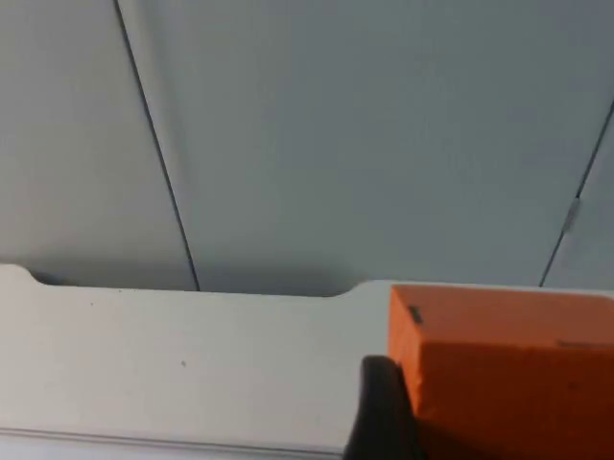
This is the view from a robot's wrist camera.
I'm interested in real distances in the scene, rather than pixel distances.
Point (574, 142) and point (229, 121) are 31cm apart.
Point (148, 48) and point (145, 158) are 13cm apart.
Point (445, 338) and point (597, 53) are 46cm apart.
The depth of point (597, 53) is 46cm.
